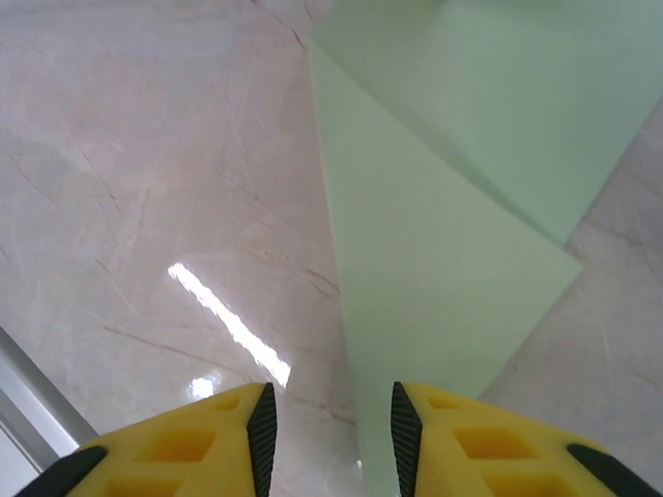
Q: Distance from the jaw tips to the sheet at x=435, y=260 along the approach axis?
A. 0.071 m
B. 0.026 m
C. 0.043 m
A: C
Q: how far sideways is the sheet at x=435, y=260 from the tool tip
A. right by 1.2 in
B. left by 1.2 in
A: A
